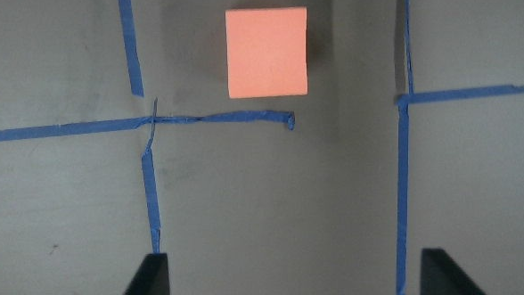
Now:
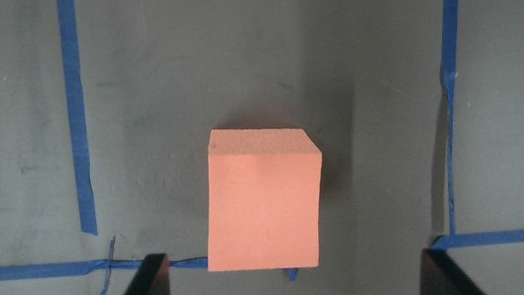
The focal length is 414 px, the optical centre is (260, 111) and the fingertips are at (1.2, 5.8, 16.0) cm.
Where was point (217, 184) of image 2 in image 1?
[233, 36]
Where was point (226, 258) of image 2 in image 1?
[242, 88]
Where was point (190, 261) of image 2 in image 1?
[213, 116]
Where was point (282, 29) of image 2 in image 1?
out of view
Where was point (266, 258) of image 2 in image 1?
[270, 86]
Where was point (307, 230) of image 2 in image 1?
[298, 66]
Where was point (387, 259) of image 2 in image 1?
[362, 113]
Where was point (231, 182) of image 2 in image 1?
[243, 33]
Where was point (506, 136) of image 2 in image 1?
[451, 13]
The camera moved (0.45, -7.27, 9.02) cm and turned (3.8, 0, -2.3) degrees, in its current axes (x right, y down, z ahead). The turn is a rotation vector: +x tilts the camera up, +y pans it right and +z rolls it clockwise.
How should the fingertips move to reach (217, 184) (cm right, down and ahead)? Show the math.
Match in image 1: (233, 36)
Lens distortion: small
Corrected for the turn = (233, 36) rotated by (-3.8, 0, 2.3) degrees = (236, 63)
Disparity in y = 63 - 184 = -121 px
Pixels from centre = 63 - 111 = -48 px
Depth = (focal length * move down - pixels from centre * move ahead) / disparity = (414 * (-7.27) - (-48) * 9.02) / (-121) = (-3009.78 - (-432.96)) / (-121) = -2576.82 / (-121) = 21.3 cm
Right of the camera = (x - centre x) * depth / focal length = (217 - 260) * 21.3 / 414 = -2.2 cm
Down from the camera = (y - centre y) * depth / focal length = (184 - 111) * 21.3 / 414 = 3.8 cm
Offset = (right, down, depth) - fingertips = (-2.2, 3.8, 21.3) - (1.2, 5.8, 16.0) = (-3.4, -2.0, 5.3) cm
Between the fingers? no
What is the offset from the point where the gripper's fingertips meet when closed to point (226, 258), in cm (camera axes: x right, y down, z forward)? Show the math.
Match in image 1: (242, 88)
Lens distortion: small
Corrected for the turn = (242, 88) rotated by (-3.8, 0, 2.3) degrees = (242, 115)
Disparity in y = 115 - 258 = -143 px
Pixels from centre = 115 - 111 = 4 px
Depth = (focal length * move down - pixels from centre * move ahead) / disparity = (414 * (-7.27) - 4 * 9.02) / (-143) = (-3009.78 - 36.08) / (-143) = -3045.86 / (-143) = 21.3 cm
Right of the camera = (x - centre x) * depth / focal length = (226 - 260) * 21.3 / 414 = -1.7 cm
Down from the camera = (y - centre y) * depth / focal length = (258 - 111) * 21.3 / 414 = 7.6 cm
Offset = (right, down, depth) - fingertips = (-1.7, 7.6, 21.3) - (1.2, 5.8, 16.0) = (-2.9, 1.8, 5.3) cm
Between the fingers? no
